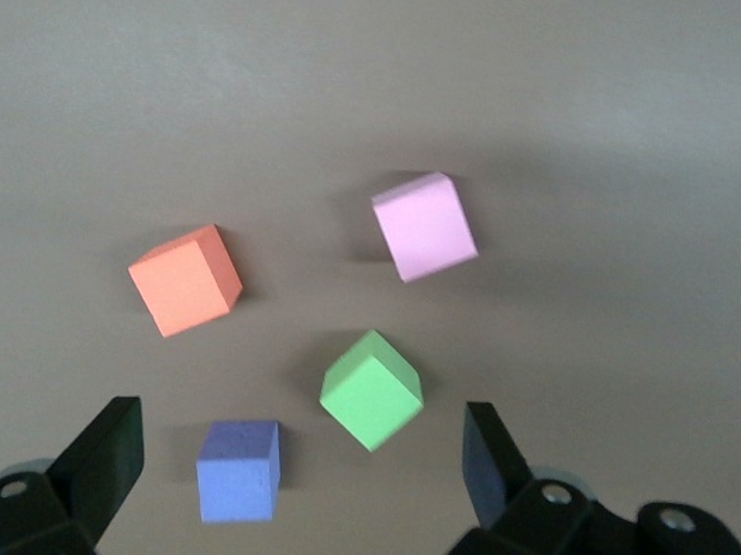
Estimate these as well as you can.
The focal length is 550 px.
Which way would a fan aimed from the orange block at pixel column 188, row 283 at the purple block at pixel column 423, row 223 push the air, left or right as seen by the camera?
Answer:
Right.
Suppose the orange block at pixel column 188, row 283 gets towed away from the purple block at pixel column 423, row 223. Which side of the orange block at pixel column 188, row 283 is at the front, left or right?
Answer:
Left.
